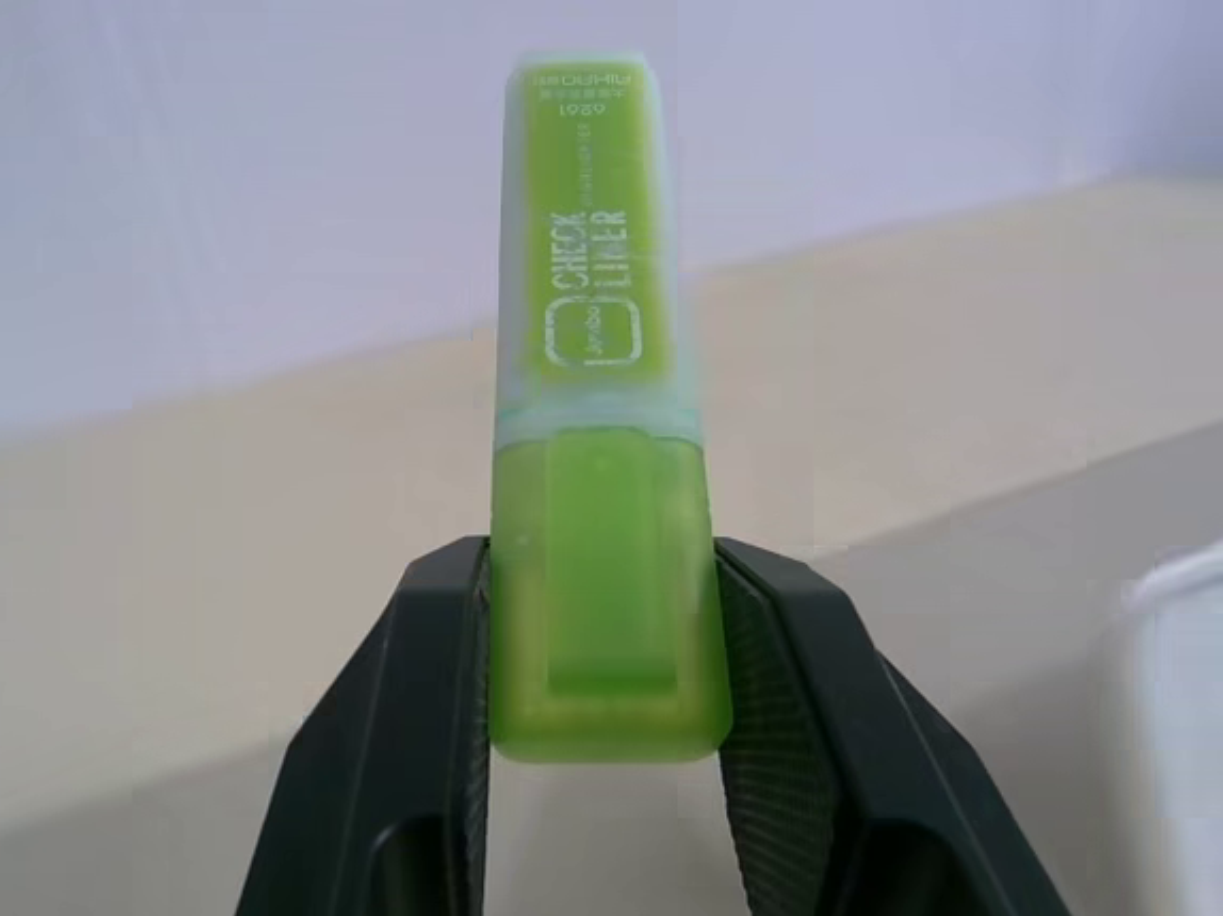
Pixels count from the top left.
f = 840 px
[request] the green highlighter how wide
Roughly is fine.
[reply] 24 millimeters
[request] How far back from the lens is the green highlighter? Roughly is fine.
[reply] 97 millimeters
